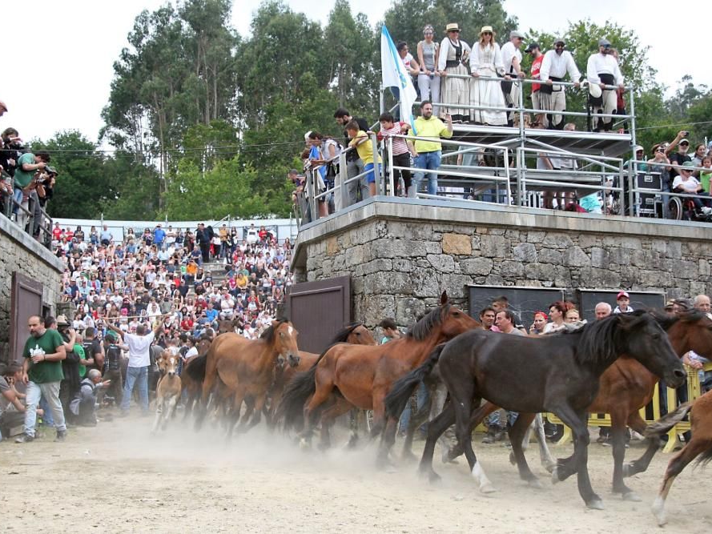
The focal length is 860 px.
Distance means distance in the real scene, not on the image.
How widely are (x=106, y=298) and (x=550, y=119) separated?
1770 cm

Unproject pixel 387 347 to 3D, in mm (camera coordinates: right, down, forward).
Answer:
(355, 919, 9760)

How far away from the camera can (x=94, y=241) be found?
3681 cm

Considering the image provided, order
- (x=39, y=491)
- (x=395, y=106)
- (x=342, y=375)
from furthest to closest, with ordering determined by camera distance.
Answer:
(x=395, y=106) → (x=342, y=375) → (x=39, y=491)

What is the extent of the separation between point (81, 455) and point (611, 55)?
1177cm

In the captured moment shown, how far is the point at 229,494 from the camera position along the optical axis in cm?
728

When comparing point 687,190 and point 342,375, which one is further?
point 687,190

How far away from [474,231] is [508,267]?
0.79 m

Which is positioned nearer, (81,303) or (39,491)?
(39,491)

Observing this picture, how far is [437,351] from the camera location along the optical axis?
860cm

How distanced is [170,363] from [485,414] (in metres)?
7.29

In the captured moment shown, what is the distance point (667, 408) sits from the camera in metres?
11.1

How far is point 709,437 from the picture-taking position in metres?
6.39

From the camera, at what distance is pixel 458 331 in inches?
371

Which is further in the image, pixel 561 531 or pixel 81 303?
pixel 81 303

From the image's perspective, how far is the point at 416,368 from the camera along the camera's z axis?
8723 mm

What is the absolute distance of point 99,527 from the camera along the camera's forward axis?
586cm

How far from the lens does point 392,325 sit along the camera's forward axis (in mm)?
11597

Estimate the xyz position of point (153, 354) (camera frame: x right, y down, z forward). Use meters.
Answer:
(-4.81, 2.07, 20.35)

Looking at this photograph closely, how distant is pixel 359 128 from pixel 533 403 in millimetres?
7224

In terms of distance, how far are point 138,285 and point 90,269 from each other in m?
3.00

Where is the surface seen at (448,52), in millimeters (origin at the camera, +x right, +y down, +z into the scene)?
(1617, -3770, 15096)

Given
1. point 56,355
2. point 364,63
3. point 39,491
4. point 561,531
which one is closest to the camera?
point 561,531
